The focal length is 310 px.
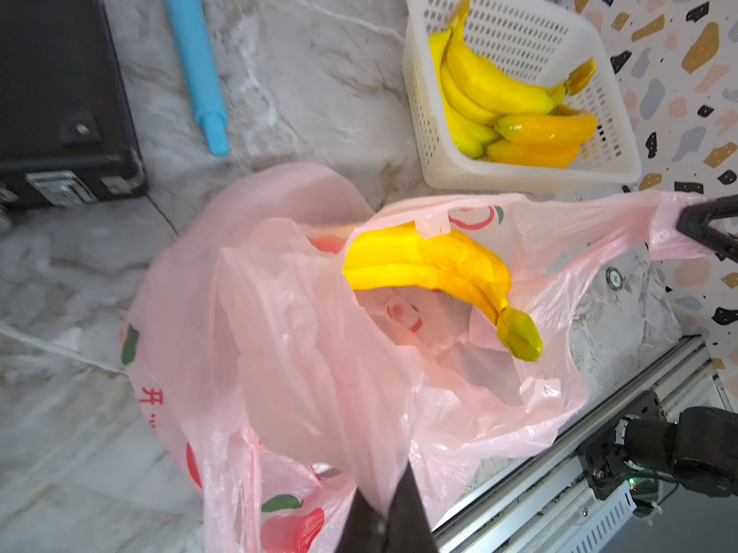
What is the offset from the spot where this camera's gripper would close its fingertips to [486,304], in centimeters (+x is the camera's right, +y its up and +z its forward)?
(10.7, 2.8, 19.6)

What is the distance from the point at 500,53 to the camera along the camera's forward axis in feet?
1.591

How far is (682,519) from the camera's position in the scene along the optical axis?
1.452 ft

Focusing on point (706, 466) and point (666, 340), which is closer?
point (706, 466)

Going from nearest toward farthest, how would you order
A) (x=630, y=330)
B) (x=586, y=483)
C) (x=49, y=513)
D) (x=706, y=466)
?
(x=49, y=513), (x=706, y=466), (x=586, y=483), (x=630, y=330)

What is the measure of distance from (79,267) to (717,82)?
898mm

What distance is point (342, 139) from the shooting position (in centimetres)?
40.1

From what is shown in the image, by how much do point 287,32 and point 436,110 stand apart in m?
0.232

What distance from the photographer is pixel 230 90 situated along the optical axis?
36.8 centimetres

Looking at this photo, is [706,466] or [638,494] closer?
[706,466]

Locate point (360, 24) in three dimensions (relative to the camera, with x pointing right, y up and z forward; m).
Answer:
(-0.010, 0.336, 0.457)

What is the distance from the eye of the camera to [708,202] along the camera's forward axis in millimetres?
190

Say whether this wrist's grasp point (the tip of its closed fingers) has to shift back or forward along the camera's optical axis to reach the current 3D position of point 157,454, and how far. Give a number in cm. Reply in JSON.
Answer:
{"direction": "forward", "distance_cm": 17.6}

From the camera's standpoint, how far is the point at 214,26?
0.380m

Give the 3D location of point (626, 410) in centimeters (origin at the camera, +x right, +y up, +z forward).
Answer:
(39.9, -19.4, 44.5)

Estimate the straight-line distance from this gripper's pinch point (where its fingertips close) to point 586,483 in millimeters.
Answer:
480

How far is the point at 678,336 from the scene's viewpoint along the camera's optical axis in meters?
0.546

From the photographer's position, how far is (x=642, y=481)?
43.3 centimetres

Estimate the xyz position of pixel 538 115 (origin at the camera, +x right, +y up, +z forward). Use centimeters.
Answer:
(21.9, 19.4, 39.2)

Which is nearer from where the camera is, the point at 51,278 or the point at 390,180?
the point at 51,278

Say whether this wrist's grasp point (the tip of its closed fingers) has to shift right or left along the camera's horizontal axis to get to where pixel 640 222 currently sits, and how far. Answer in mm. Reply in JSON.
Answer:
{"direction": "right", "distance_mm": 187}

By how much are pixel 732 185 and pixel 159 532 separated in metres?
0.894

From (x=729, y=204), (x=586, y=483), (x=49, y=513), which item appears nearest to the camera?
(x=729, y=204)

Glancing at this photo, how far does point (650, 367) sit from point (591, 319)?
15.2 centimetres

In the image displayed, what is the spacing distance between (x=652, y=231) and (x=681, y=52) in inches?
22.38

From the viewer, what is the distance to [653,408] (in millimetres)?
466

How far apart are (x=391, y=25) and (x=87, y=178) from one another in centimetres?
43.8
